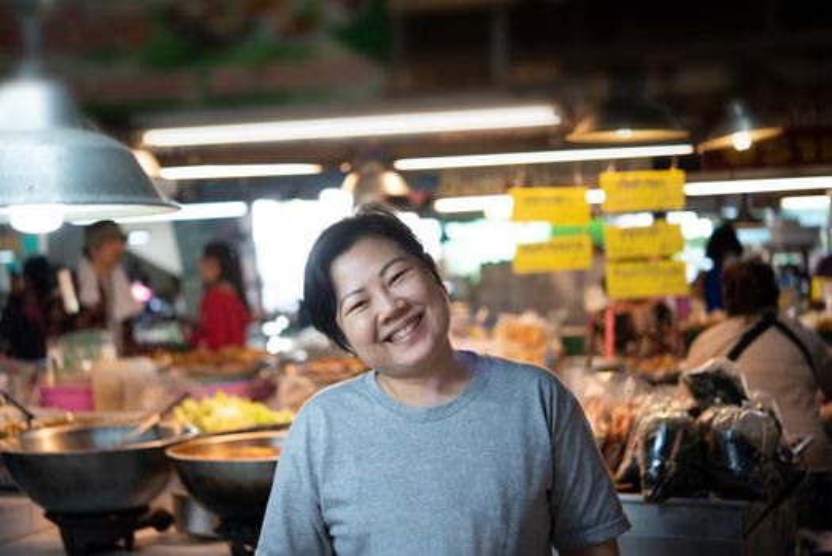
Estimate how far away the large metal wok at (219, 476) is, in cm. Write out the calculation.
Opposite edges: (167, 454), (279, 454)
True size ≈ 28.5 cm
Apparent size = 279 - 167 = 112 px
Focal length ≈ 1260 px
Depth = focal length * true size / apparent size = 1260 * 28.5 / 112 = 320.6 cm
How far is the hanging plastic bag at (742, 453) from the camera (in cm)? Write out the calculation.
Opposite edges: (705, 459), (797, 459)
True size ≈ 24.6 cm
Apparent size = 797 - 705 = 92 px
Depth = focal length * true size / apparent size = 1260 * 24.6 / 92 = 336.9 cm
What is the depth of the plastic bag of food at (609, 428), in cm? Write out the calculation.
Opposite edges: (612, 370), (612, 474)
True size ≈ 31.6 cm
Apparent size = 474 - 370 = 104 px
Depth = focal length * true size / apparent size = 1260 * 31.6 / 104 = 382.8 cm
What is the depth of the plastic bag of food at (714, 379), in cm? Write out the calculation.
Opposite edges: (681, 381), (746, 382)
True size ≈ 19.3 cm
Apparent size = sqrt((746 - 681)^2 + (382 - 381)^2) = 65 px
Depth = focal length * true size / apparent size = 1260 * 19.3 / 65 = 374.1 cm
